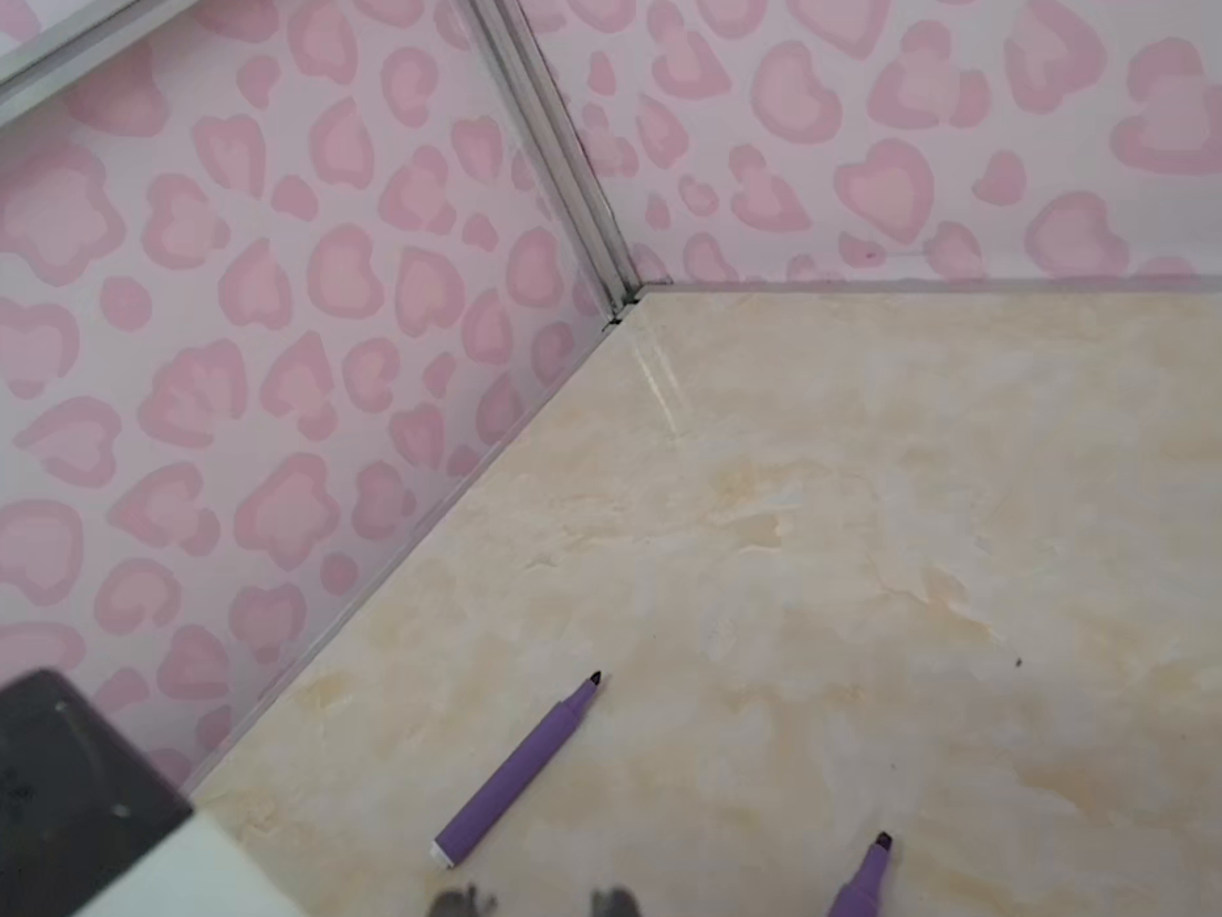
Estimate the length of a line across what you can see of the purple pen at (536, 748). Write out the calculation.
Actual size ≈ 12.2 cm
Edge pixels: (438, 861), (601, 675)
Apparent size = √((601 - 438)² + (861 - 675)²) = 247 px
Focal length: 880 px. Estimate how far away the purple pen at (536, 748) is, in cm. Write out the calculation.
Distance = focal length · actual size / apparent size = 880 · 12.2 / 247 = 43.5 cm
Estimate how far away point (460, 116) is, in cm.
76.6
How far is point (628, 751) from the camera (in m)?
0.45
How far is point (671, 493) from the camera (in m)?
0.58
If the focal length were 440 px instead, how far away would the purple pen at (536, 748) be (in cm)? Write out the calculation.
Distance = focal length · actual size / apparent size = 440 · 12.2 / 247 = 21.7 cm
